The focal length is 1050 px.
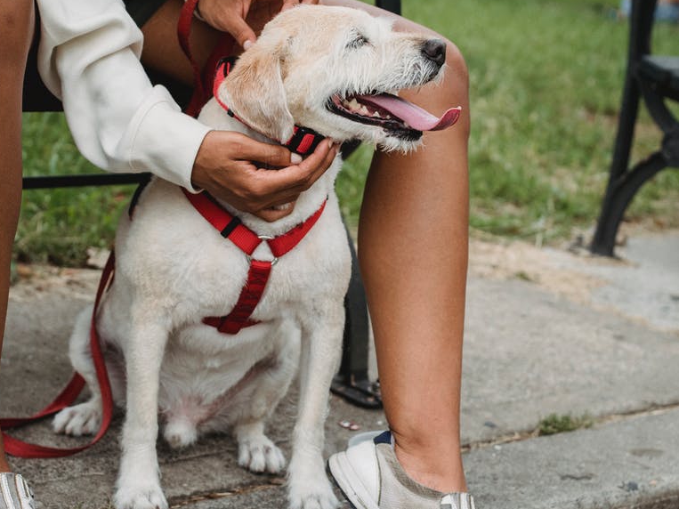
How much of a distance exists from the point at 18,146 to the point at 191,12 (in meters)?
0.48

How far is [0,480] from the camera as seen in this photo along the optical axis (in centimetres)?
168

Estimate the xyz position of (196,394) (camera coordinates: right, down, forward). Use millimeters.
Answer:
(-295, 288, 2165)

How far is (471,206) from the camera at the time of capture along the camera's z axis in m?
4.49

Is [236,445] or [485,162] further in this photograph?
[485,162]

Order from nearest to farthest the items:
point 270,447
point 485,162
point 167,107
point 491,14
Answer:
point 167,107
point 270,447
point 485,162
point 491,14

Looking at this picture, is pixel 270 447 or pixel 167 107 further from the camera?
pixel 270 447

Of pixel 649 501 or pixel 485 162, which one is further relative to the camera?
pixel 485 162

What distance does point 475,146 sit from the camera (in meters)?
5.17

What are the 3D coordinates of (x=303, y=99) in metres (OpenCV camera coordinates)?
(-0.06, -0.27, 1.81)

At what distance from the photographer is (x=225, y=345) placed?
2.05m

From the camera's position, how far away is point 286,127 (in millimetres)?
1807

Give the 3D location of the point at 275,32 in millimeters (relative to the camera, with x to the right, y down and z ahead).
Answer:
(-114, -395, 1873)

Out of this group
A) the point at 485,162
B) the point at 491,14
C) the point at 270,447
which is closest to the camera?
the point at 270,447

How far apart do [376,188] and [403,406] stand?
422 mm

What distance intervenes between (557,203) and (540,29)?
4.82 metres

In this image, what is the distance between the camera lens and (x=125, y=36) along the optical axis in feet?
6.01

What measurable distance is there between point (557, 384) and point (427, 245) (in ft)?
3.05

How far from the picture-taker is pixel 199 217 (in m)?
1.89

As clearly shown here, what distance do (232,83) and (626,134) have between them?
2621mm

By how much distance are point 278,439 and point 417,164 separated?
729 mm

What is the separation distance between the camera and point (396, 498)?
1831 mm

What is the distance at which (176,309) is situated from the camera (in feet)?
6.33
